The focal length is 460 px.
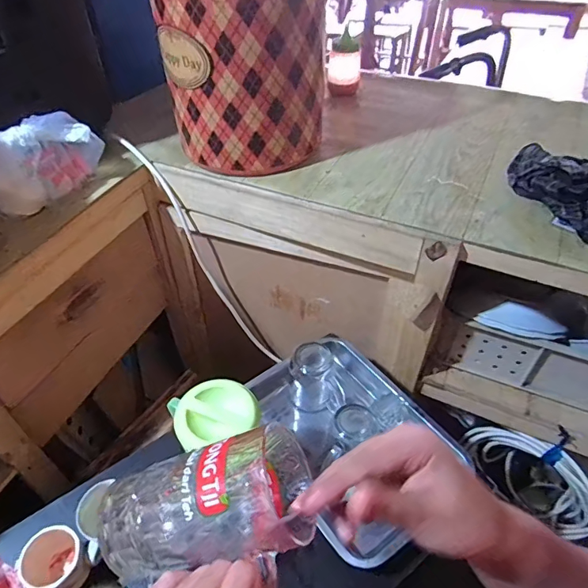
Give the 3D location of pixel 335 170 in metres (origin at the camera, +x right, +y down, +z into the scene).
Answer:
(0.072, -0.216, 0.810)

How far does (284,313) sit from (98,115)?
21.14 inches

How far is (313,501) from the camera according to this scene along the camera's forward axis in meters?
0.261

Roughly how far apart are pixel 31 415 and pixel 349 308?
2.126 ft

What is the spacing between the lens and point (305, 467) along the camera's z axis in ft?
1.022

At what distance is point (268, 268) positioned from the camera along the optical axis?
0.941m

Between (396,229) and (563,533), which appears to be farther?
(563,533)

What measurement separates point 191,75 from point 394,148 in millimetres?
396

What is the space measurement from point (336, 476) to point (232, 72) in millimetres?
613

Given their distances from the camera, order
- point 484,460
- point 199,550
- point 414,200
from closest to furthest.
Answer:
point 199,550 → point 414,200 → point 484,460

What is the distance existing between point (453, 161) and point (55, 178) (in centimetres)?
69.1

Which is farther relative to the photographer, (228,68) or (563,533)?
(563,533)

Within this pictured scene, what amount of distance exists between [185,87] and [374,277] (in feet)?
1.463

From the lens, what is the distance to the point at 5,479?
2.493 ft

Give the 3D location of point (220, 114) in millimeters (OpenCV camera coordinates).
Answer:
(-119, -287, 731)

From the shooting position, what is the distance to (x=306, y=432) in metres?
0.807

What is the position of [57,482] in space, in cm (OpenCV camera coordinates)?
(-46.5, 37.0, 86.3)

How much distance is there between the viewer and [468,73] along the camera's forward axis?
3.862ft

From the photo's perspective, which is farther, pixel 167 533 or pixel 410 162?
pixel 410 162

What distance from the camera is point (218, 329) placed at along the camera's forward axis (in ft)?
3.719

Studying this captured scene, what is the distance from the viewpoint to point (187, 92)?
720 mm

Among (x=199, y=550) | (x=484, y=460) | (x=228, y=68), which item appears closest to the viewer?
(x=199, y=550)

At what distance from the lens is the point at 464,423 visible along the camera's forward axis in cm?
106.7
